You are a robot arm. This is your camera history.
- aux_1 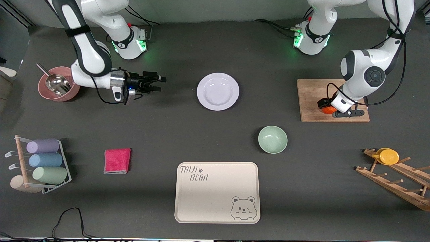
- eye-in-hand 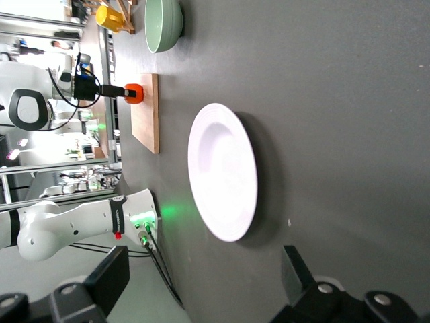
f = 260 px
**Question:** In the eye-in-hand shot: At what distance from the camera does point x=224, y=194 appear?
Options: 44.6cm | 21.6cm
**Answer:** 44.6cm

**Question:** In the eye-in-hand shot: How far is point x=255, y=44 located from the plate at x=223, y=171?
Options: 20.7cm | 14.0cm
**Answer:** 20.7cm

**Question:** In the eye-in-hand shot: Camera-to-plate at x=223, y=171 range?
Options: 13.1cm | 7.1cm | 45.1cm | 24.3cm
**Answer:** 45.1cm

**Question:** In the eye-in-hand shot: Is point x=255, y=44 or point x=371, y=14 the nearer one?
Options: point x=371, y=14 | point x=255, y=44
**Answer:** point x=371, y=14

